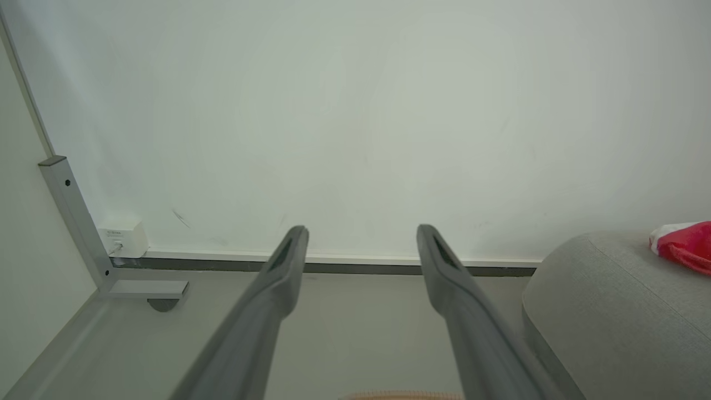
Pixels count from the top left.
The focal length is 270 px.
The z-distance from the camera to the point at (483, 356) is 6.0 centimetres.
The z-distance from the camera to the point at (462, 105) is 61.1 centimetres.
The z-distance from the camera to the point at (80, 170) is 60.6 centimetres.
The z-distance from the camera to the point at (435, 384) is 57.4 centimetres.
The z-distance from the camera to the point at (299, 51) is 53.0 centimetres.
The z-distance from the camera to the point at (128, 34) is 48.7 centimetres.
